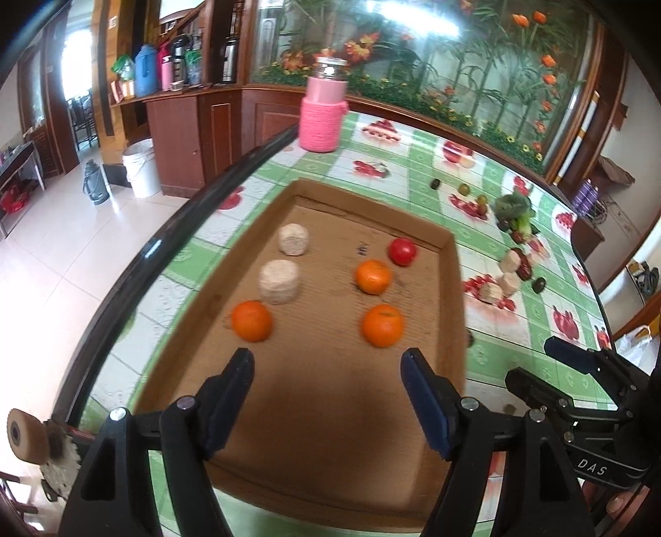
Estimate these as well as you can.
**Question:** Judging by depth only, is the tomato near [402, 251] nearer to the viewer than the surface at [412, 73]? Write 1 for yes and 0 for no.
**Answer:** 1

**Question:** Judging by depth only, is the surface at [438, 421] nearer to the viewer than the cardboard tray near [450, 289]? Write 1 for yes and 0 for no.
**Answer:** 1

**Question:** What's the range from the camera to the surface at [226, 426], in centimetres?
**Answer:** Roughly 7.2 centimetres

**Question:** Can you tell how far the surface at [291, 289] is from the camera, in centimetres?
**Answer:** Roughly 20.3 centimetres

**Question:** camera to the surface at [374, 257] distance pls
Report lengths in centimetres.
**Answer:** Roughly 26.9 centimetres

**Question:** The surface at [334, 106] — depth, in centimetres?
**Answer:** Roughly 35.0 centimetres

